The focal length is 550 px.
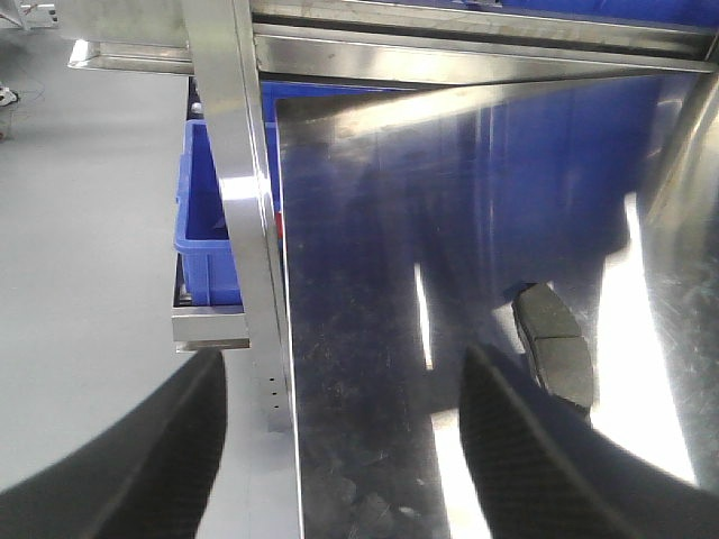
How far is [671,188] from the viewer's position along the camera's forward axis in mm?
513

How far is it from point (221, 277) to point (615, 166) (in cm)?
63.9

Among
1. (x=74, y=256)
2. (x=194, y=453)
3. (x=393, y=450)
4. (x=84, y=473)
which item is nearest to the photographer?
(x=84, y=473)

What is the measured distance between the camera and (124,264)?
1384 mm

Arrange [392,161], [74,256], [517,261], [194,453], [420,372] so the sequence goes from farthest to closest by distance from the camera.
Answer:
[74,256], [392,161], [517,261], [420,372], [194,453]

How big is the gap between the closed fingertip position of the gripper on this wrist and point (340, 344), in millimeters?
270

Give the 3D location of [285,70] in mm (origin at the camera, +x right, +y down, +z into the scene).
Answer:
(-64, -188, 593)

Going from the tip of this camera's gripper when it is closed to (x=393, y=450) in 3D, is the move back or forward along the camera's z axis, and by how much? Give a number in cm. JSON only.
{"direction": "forward", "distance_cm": 21.1}

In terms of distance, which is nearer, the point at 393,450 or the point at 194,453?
the point at 194,453

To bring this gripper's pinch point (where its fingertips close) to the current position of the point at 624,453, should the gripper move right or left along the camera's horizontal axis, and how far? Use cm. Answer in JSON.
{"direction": "right", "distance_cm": 3.9}

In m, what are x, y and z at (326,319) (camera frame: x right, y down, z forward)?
(-0.014, 0.054, 0.403)

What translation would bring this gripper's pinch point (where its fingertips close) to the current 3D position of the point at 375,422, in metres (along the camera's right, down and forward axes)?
(0.019, 0.080, 0.224)

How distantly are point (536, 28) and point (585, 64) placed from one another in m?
0.072

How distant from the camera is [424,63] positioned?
0.614 metres

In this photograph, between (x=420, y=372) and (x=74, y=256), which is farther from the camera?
(x=74, y=256)

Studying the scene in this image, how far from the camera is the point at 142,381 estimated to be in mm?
1179

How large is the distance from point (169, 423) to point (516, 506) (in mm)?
57

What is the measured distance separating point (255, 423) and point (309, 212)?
75.0cm

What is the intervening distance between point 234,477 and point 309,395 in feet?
2.616

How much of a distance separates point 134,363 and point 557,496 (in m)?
1.251

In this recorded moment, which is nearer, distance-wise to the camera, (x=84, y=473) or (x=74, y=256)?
(x=84, y=473)

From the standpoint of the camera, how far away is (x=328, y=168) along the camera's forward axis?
0.530 metres

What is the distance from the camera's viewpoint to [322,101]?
611 millimetres

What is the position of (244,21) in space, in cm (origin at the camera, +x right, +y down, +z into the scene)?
(-9.9, -21.9, 54.4)

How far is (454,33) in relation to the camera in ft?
2.107

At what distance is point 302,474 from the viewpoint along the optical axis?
1.040 ft

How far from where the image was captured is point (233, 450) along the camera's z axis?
3.557 ft
